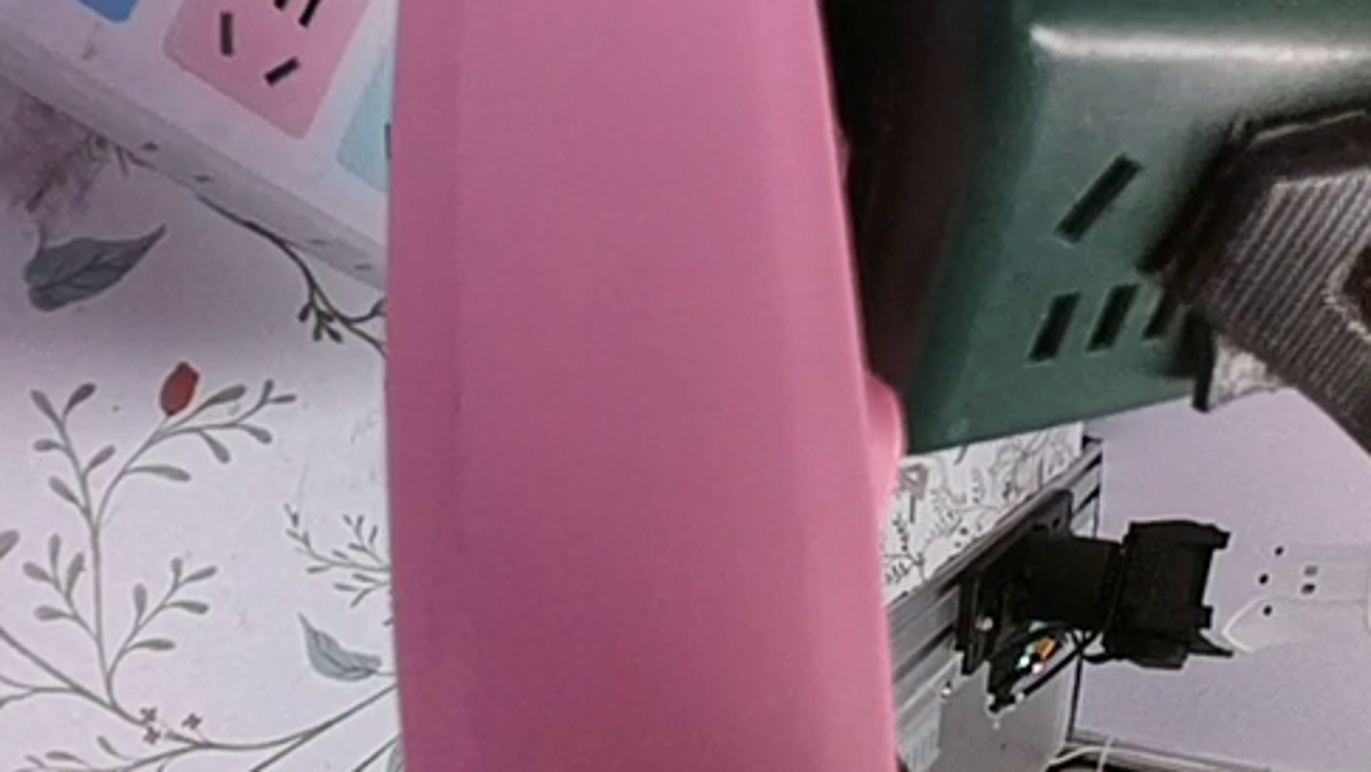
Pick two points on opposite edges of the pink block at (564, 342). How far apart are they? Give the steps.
Real size ≈ 2.9 cm
Edges: (390, 345), (857, 337)
Apparent size = √((857 - 390)² + (345 - 337)²) = 467 px
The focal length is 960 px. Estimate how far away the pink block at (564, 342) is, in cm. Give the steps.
Distance from the camera = focal length · real size / apparent size = 960 · 2.9 / 467 = 6.0 cm
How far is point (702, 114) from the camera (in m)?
0.062
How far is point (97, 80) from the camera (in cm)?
14.2
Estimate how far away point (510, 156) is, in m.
0.061
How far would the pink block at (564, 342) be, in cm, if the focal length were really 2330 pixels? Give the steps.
Distance from the camera = focal length · real size / apparent size = 2330 · 2.9 / 467 = 14.5 cm
